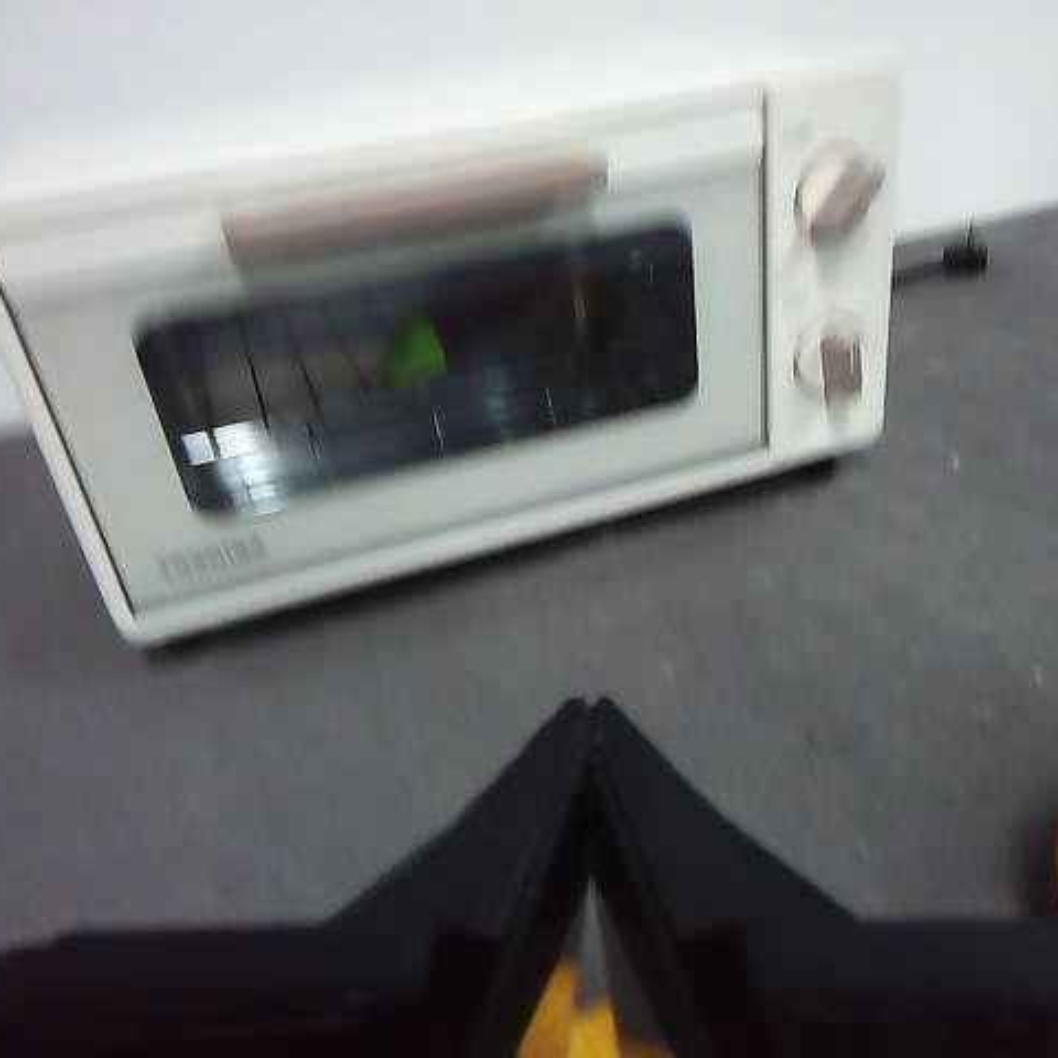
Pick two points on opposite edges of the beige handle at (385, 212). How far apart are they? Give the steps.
Real span: about 13.4 cm
Edges: (227, 241), (604, 172)
Span in pixels = sqrt((604 - 227)^2 + (241 - 172)^2) = 383 px
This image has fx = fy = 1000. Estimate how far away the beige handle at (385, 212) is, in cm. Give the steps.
Depth = focal length * real span / span in pixels = 1000 * 13.4 / 383 = 35.0 cm
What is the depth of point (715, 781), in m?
0.350
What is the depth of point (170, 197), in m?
0.337
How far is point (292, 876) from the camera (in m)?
0.331
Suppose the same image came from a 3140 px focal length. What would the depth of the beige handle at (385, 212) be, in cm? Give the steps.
Depth = focal length * real span / span in pixels = 3140 * 13.4 / 383 = 109.9 cm
